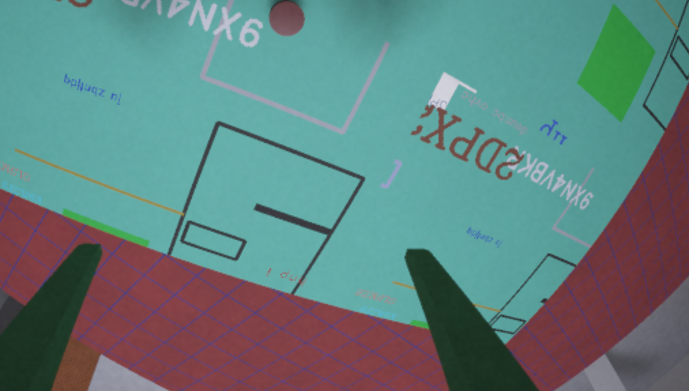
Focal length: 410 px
Give me the depth of the point at (57, 183).
A: 12.5 cm
B: 21.5 cm
C: 36.8 cm
D: 7.3 cm
B
what depth is the cap at pixel (286, 18) at
A: 28.4 cm
B: 18.2 cm
B
Can you estimate how far the cap at pixel (286, 18) is from the point at (349, 245)?
A: 7.0 cm
B: 15.3 cm
B
closest to cam between the point at (300, 330) and the point at (529, 38)?
A: the point at (300, 330)
B: the point at (529, 38)
B
Which is nearer to the camera, would you say: the point at (95, 128) or the point at (40, 259)?
A: the point at (95, 128)
B: the point at (40, 259)
A
Find out if the point at (394, 356) is farther than 80 cm from the camera
A: Yes
B: No
B
